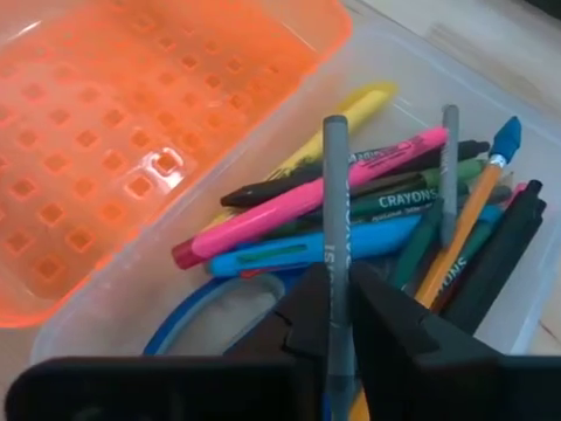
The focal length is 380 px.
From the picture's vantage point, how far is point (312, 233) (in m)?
0.157

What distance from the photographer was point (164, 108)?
0.668ft

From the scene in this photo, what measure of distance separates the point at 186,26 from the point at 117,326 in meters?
0.171

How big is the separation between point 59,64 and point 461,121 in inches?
8.97

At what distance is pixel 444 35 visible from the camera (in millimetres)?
254

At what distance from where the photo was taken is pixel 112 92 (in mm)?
205

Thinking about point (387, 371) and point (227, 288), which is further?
point (227, 288)

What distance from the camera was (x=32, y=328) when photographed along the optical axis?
15.7 cm

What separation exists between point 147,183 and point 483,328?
172 mm

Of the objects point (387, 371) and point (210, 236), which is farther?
point (210, 236)

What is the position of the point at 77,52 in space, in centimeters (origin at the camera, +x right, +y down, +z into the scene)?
(-11.0, -8.6, 21.3)

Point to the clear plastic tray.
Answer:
[533,164]

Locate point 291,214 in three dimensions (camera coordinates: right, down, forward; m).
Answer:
(0.005, 0.002, 0.158)

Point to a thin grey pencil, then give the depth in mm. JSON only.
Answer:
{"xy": [333, 186], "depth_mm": 115}

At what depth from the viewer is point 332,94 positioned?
22.0cm

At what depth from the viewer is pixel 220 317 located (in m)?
0.153

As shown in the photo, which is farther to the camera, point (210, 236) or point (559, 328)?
point (559, 328)

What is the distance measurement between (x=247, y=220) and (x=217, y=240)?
0.014 metres

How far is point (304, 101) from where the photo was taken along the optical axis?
216 millimetres
